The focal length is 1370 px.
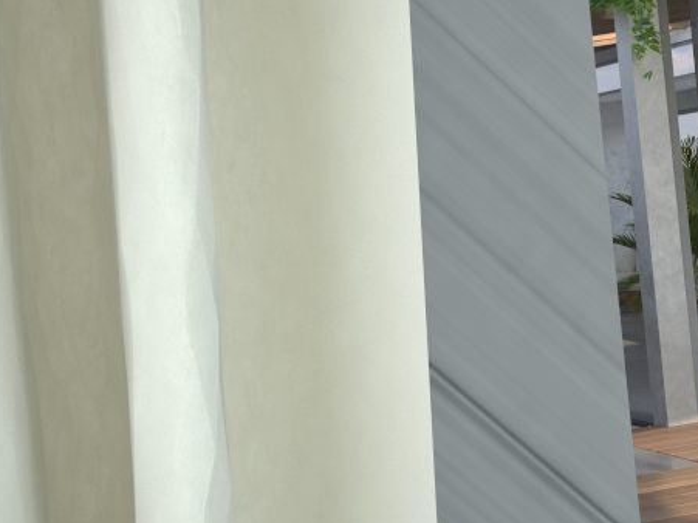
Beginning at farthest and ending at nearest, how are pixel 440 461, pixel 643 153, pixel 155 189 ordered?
pixel 643 153
pixel 440 461
pixel 155 189

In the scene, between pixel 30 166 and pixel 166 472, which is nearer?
pixel 166 472

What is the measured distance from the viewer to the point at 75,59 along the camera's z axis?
0.63 m

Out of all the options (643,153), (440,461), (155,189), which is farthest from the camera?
(643,153)

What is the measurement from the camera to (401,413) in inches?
24.1

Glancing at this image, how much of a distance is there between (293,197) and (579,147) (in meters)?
0.22

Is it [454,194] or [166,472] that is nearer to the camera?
[166,472]

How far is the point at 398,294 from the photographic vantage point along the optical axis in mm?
605

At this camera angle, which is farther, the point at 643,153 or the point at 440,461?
the point at 643,153

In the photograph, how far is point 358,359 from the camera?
2.06 ft

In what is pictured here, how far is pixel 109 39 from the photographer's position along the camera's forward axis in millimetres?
558

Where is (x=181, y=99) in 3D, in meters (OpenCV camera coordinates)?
(-0.07, -0.06, 0.54)

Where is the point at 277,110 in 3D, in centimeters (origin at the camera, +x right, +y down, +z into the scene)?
(-3, -7, 65)

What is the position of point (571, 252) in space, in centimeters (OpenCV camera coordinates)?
(13, -1, 79)

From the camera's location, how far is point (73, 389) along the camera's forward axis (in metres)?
0.65

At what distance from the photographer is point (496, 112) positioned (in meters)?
0.78

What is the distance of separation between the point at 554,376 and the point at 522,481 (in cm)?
6

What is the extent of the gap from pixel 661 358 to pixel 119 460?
7.86m

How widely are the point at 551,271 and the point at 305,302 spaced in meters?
0.19

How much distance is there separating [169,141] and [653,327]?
7.99 meters

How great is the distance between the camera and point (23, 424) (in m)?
0.57

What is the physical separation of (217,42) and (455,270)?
8.0 inches

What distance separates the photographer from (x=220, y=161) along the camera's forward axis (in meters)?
0.65
